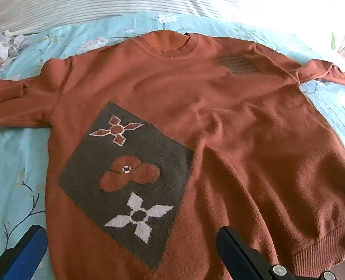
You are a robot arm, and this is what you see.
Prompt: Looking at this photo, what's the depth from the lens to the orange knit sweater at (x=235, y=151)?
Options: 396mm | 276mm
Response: 276mm

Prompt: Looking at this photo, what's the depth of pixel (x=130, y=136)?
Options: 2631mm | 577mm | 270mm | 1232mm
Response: 270mm

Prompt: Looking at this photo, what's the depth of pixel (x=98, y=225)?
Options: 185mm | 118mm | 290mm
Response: 185mm

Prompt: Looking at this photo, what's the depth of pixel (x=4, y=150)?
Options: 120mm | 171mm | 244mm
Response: 244mm

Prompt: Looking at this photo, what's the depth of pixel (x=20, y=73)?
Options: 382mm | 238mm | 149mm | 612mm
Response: 382mm

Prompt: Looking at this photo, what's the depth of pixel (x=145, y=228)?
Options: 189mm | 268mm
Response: 189mm

